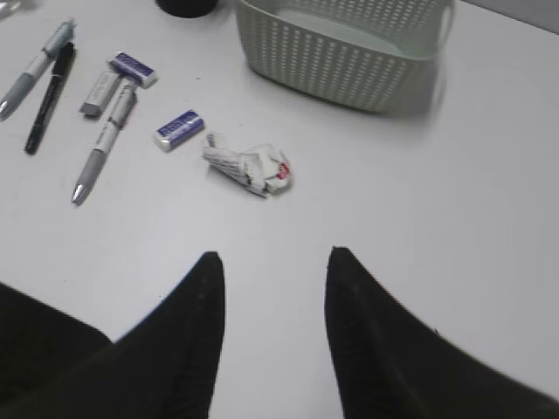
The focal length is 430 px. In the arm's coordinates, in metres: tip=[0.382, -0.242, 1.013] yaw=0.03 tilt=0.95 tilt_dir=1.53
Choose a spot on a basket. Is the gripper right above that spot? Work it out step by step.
Basket: at (349, 61)
Where the gripper would land: (242, 383)
Error right in the picture ≈ 0.089 m
Error up in the picture ≈ 0.266 m
Picture right, in the arm's axes = (cos(yaw), sin(yaw)) = (cos(0.03), sin(0.03)) = (1.000, 0.030)
Picture up, in the arm's axes = (-sin(yaw), cos(yaw)) = (-0.030, 1.000)
Move = error right * picture right + error up * picture up = 0.089 * (1.000, 0.030) + 0.266 * (-0.030, 1.000) = (0.081, 0.269) m
Target = tip + move = (0.382, -0.242) + (0.081, 0.269) = (0.463, 0.027) m
Length of the move = sqrt(0.081^2 + 0.269^2) = 0.281 m
Lined up (within 0.02 m)? 0.281 >= 0.02, so no
